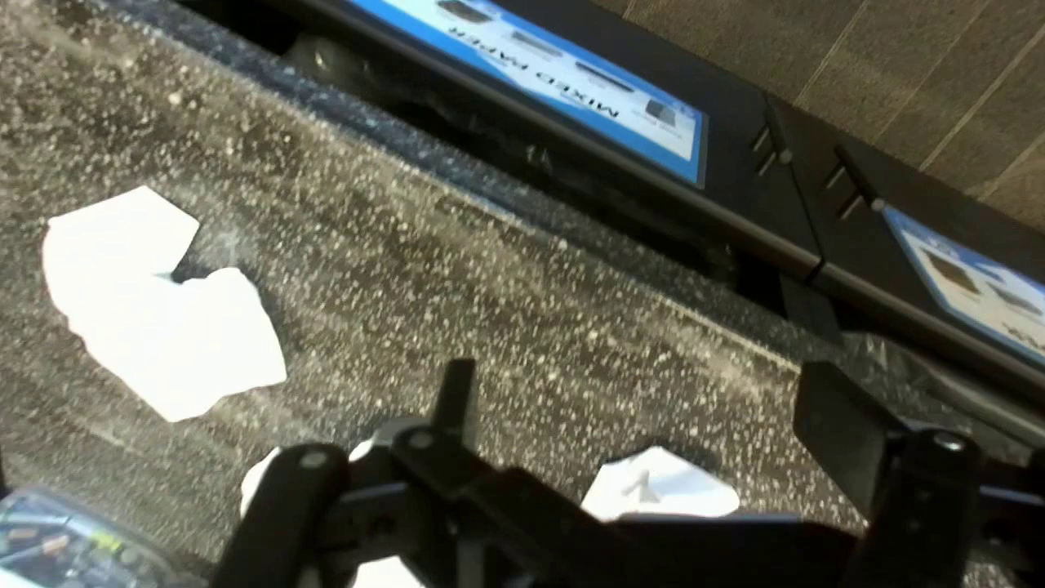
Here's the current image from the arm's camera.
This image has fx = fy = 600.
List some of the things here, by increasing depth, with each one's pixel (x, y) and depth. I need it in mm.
1. crumpled white paper: [108, 265]; 286 mm
2. crumpled white paper: [655, 480]; 288 mm

